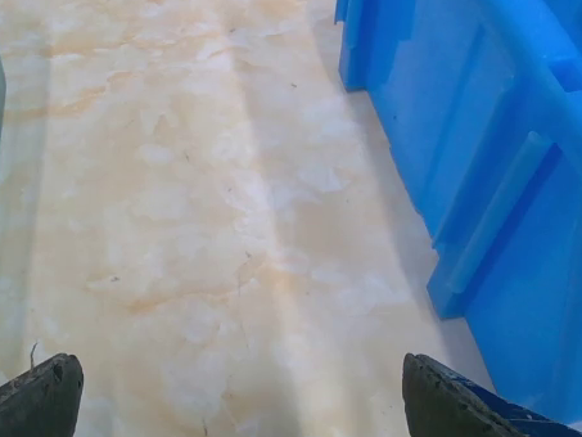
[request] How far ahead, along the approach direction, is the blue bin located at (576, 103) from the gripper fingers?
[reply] 3.2 cm
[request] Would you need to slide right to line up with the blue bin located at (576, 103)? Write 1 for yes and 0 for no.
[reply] 1
